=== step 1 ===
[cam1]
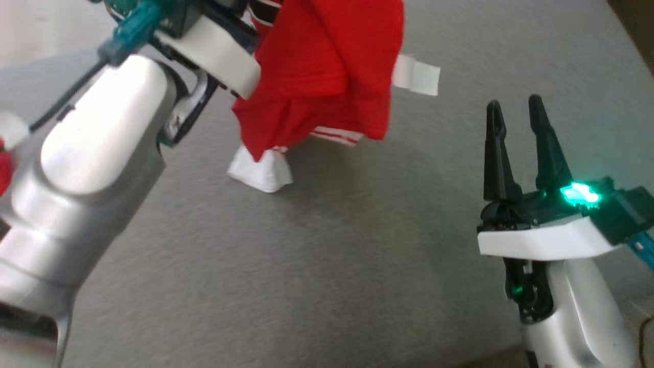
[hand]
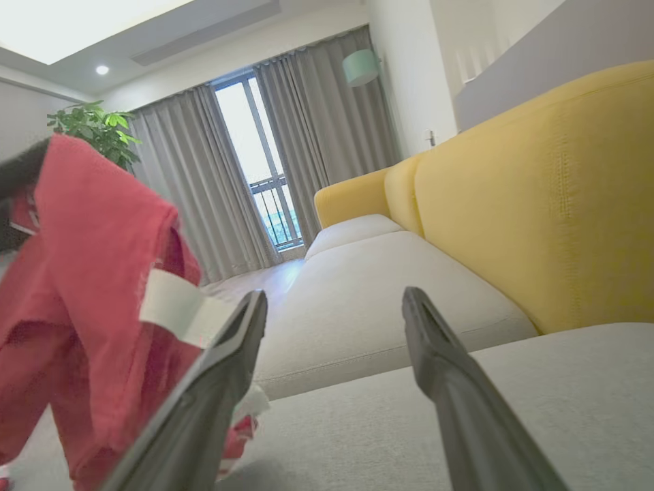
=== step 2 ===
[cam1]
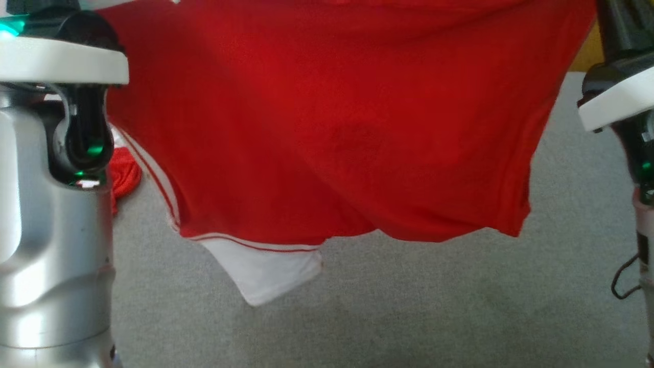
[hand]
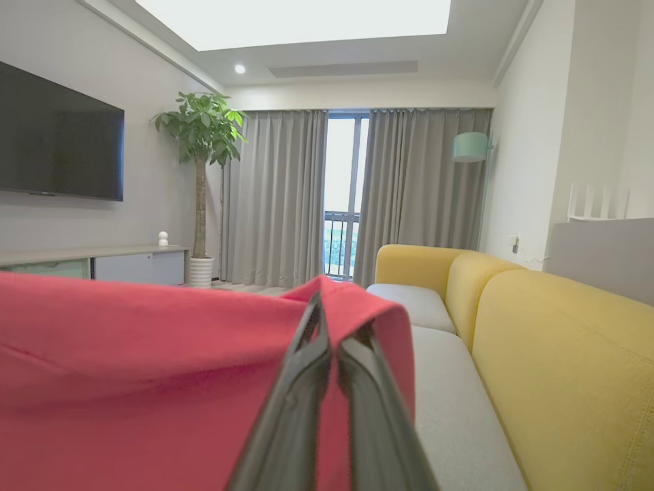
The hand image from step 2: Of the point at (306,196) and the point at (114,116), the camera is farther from the point at (306,196).
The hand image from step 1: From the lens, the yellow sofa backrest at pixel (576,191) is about 0.48 m away.
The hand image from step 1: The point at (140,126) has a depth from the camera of 3.76 m.
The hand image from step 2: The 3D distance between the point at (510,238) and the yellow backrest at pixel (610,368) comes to 1.88 m.
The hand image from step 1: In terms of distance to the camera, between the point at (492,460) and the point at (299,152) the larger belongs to the point at (299,152).
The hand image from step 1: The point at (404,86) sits 2.62 m from the camera.
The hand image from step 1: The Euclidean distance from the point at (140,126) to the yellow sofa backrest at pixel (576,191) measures 4.24 m.
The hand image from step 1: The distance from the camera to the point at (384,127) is 3.58 m.
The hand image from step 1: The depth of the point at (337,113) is 3.58 m.
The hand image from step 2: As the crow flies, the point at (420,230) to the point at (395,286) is 1.23 m.
